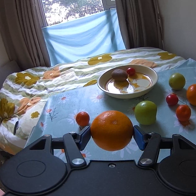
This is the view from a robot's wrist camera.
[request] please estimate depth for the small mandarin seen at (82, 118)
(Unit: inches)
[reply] 10.8in
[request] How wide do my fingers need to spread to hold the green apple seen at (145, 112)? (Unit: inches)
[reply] 1.9in
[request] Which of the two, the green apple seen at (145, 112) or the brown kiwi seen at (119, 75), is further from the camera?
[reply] the brown kiwi
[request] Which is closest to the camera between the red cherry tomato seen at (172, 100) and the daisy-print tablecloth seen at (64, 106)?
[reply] the red cherry tomato
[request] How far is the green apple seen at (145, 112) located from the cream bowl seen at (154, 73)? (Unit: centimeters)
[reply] 19.3cm
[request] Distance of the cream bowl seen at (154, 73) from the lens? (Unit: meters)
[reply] 0.364m
